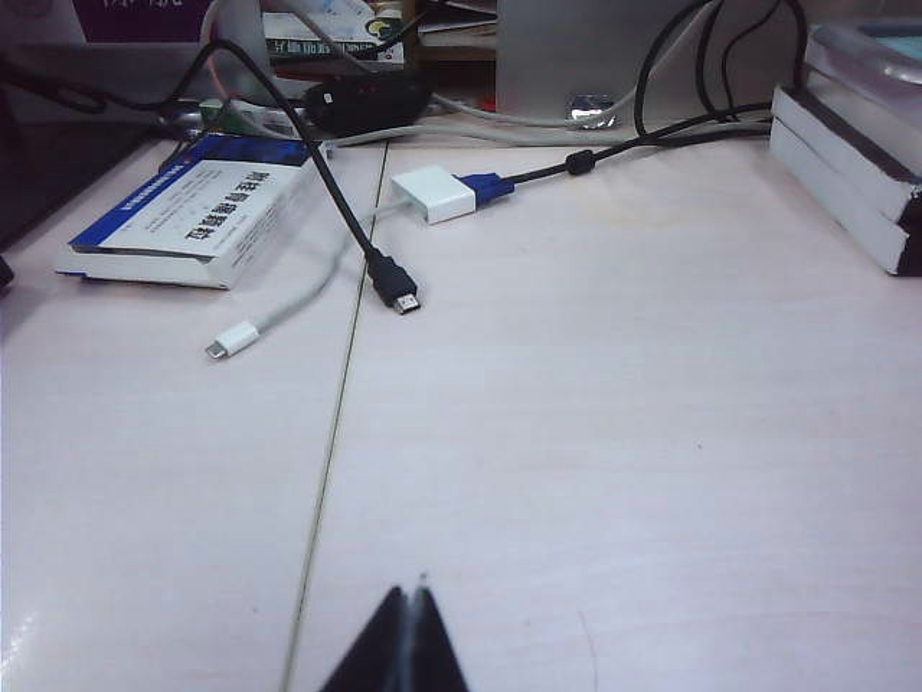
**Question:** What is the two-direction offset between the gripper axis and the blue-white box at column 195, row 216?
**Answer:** Left 167 mm / down 48 mm

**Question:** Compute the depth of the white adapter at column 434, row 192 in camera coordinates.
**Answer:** 457 mm

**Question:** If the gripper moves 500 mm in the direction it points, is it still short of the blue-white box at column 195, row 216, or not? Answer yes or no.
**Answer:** No

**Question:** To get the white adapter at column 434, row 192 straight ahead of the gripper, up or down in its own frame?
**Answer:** Down

